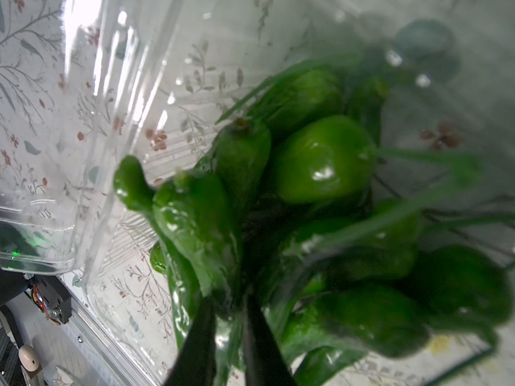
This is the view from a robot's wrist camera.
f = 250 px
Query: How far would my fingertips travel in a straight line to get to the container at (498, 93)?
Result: about 4.2 in
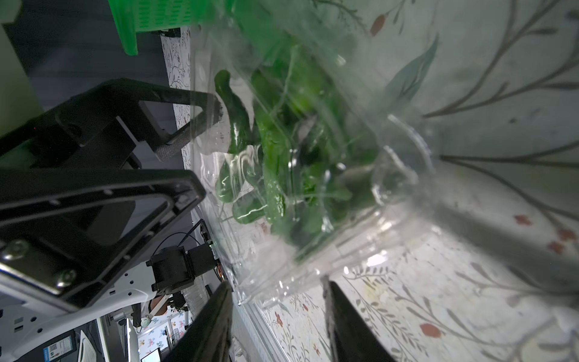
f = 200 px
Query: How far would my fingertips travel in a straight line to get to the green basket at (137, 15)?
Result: about 8.4 in
